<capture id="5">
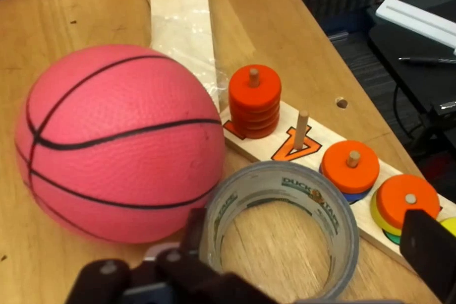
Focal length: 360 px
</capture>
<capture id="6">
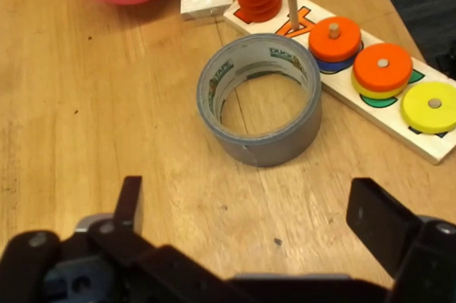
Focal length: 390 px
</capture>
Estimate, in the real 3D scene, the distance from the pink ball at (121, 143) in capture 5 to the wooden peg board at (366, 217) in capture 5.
around 165 millimeters

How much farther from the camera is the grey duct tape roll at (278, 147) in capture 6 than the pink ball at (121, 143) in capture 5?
102 millimeters

